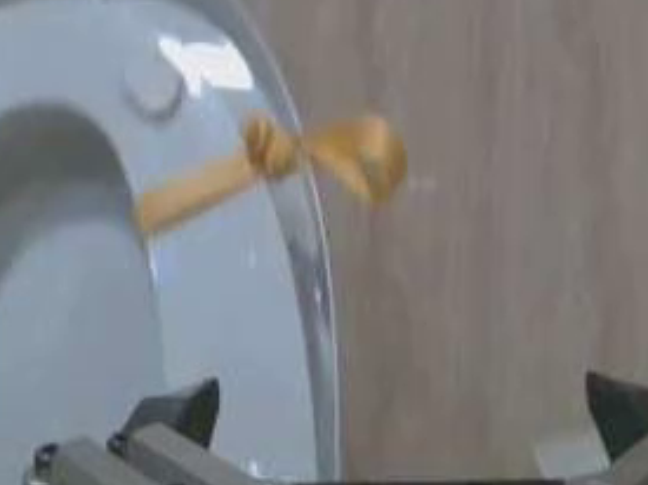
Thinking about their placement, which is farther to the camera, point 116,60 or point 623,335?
point 623,335

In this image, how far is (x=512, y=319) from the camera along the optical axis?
0.668 metres

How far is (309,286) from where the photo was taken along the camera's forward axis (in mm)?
403

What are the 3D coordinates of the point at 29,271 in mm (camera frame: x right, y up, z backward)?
(-184, -12, -494)

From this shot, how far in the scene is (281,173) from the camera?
42.5 cm

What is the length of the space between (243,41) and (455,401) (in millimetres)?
325

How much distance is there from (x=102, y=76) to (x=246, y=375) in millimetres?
173

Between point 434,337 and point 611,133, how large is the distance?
0.211m

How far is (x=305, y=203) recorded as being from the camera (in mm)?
419

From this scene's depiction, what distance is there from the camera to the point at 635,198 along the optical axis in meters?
0.658

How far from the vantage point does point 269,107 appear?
0.448 meters

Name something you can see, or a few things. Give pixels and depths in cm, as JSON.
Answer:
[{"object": "knotted ribbon", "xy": [298, 161], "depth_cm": 42.6}]

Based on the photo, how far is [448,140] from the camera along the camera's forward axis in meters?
0.689

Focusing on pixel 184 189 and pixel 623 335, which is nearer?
pixel 184 189

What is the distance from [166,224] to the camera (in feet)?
1.411

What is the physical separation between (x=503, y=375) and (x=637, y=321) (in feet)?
0.399

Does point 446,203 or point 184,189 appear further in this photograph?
point 446,203

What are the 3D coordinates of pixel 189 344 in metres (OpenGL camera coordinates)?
(-0.070, -0.039, -0.412)
